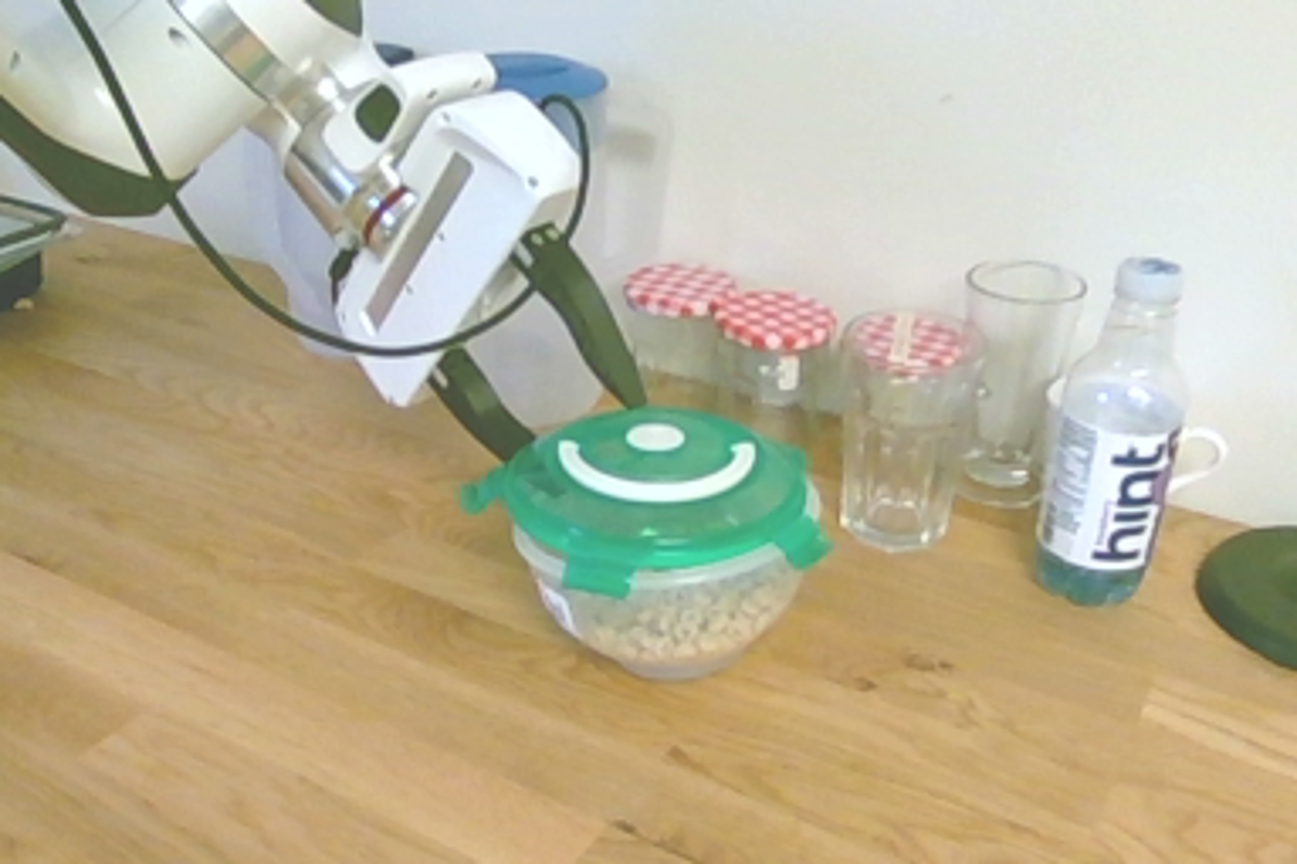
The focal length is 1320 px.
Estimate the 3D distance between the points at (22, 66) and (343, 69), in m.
0.177
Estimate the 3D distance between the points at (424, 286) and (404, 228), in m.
0.032
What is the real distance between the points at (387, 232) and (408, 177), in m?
0.043
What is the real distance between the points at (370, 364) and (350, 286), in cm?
4.7
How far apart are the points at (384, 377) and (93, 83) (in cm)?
22.7
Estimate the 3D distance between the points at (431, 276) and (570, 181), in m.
0.101
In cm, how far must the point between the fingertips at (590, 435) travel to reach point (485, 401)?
6.9
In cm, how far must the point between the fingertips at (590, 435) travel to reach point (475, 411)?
7.5
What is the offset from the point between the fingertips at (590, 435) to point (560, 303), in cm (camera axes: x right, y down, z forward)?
-1.4, -6.6, -3.9
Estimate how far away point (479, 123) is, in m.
0.642
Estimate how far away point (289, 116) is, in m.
0.692
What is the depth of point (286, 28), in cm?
62.5
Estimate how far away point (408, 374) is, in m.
0.755
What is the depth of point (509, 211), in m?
0.656
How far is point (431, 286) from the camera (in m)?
0.713
